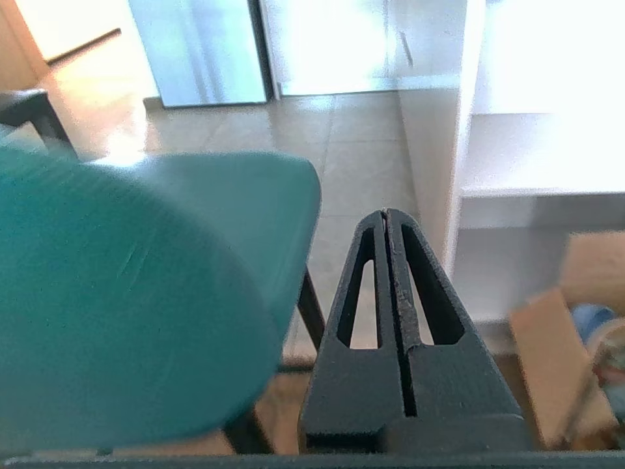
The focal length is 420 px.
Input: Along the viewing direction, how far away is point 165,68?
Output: 2.47 meters
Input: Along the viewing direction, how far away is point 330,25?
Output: 2.24 meters
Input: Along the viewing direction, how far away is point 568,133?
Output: 0.86 meters
